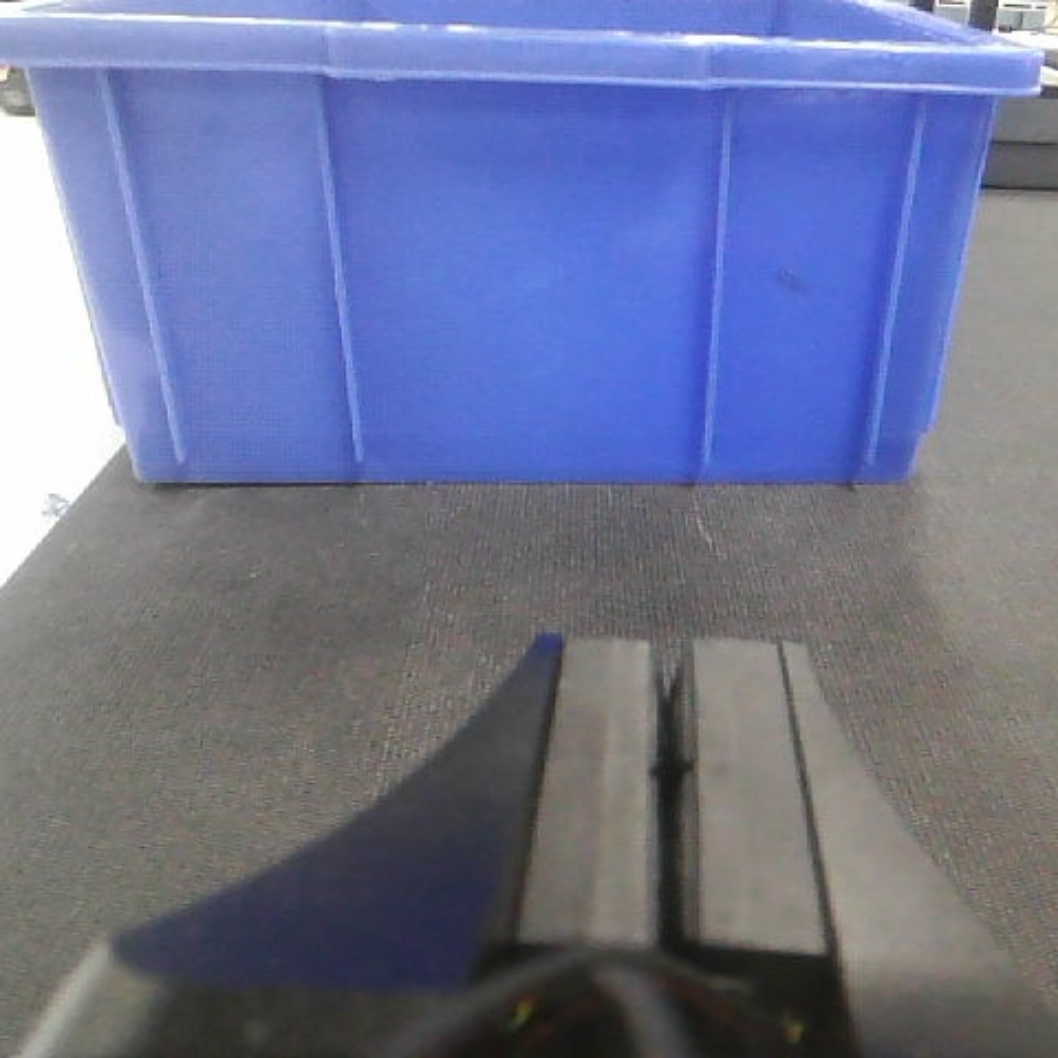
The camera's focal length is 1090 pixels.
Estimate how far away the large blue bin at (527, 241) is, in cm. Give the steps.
Actual size ≈ 31.4 cm
Edge pixels: (73, 241), (964, 241)
Size in the image = 964 - 73 = 891 px
Depth = focal length · actual size / size in the image = 1090 · 31.4 / 891 = 38.4 cm
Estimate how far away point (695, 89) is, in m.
0.36
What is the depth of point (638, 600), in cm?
36.8
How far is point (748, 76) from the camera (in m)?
0.36
